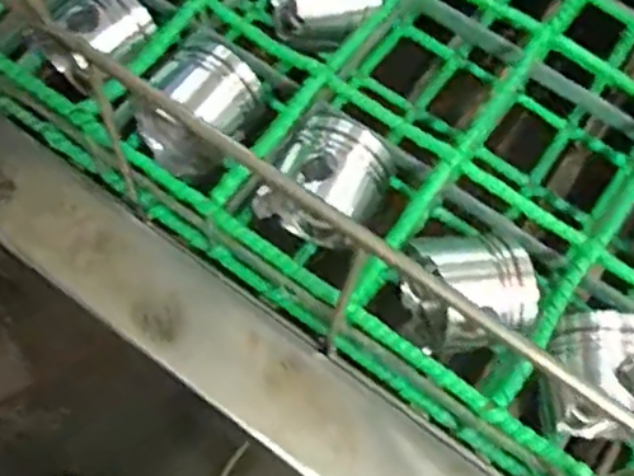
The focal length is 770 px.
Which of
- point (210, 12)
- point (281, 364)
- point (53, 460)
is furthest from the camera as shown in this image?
point (53, 460)

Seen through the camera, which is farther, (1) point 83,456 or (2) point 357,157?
(1) point 83,456

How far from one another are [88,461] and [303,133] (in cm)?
79.7

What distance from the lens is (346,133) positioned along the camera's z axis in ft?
2.142

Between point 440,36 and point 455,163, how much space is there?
237 mm

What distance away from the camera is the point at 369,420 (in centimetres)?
60.4

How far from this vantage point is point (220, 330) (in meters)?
0.626

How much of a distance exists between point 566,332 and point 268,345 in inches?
9.18

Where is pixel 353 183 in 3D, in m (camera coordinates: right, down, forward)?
(0.030, -0.045, 0.637)

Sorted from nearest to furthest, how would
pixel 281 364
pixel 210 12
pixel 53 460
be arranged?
pixel 281 364 → pixel 210 12 → pixel 53 460

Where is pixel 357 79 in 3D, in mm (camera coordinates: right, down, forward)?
(39, -153, 744)

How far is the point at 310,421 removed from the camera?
23.88 inches

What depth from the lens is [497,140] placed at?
35.49 inches

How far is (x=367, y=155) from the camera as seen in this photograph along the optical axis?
25.85 inches

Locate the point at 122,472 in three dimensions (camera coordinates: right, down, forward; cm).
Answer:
(-31.2, 37.6, 122.1)

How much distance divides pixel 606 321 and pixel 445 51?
0.336 meters

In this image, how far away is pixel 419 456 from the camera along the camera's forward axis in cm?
59.3

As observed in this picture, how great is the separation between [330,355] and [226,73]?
262 mm

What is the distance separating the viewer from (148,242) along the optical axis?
645mm

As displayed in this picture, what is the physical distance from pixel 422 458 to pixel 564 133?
35.2 cm

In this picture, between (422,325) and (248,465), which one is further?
(248,465)

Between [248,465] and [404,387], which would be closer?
[404,387]

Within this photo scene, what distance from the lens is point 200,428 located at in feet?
4.109
